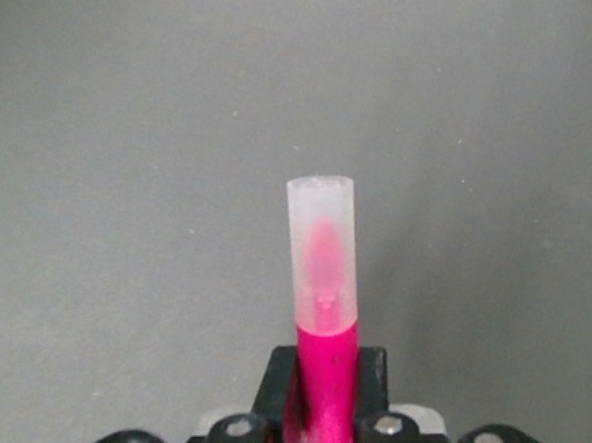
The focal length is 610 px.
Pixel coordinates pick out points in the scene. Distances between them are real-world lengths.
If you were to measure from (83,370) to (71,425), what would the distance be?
0.029m

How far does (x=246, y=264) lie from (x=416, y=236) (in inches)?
4.30

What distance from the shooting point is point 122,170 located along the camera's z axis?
37.9 centimetres

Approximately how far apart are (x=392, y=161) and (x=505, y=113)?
0.298 feet

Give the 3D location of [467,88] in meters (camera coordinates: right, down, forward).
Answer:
(0.120, -0.093, 0.407)

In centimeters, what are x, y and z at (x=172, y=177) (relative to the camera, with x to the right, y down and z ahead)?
(-7.4, -2.8, 38.1)

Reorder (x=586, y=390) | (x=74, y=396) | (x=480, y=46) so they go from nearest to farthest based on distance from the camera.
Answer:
(x=74, y=396), (x=586, y=390), (x=480, y=46)

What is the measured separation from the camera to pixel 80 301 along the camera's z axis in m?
0.365

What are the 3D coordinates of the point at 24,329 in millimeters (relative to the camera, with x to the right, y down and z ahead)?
(-150, 59, 361)

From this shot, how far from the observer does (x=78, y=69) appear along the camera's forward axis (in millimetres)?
386

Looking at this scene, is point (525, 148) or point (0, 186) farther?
point (525, 148)

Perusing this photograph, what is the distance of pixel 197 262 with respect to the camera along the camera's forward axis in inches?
14.73

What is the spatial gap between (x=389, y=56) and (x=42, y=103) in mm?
221

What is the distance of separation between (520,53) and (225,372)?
0.295 metres

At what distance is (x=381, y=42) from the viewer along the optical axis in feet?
1.335

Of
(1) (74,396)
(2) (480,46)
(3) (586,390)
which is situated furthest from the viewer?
(2) (480,46)

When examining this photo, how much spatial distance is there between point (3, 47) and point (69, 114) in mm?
58

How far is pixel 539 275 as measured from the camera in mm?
391

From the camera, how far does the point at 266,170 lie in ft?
1.267

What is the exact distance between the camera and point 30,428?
0.353m

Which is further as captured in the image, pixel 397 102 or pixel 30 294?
pixel 397 102

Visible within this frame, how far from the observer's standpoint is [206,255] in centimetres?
37.5
